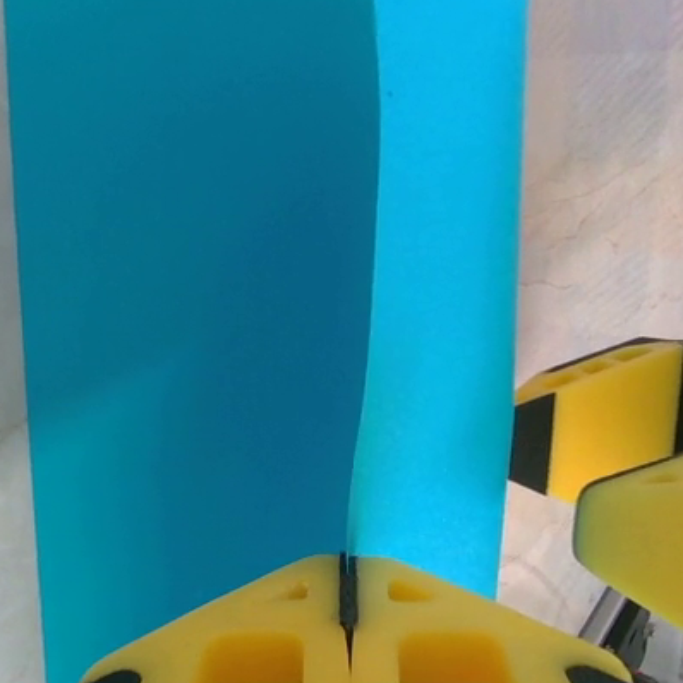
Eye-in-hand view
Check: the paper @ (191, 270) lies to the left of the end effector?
Yes
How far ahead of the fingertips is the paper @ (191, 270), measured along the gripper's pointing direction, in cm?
Around 5.0cm forward.
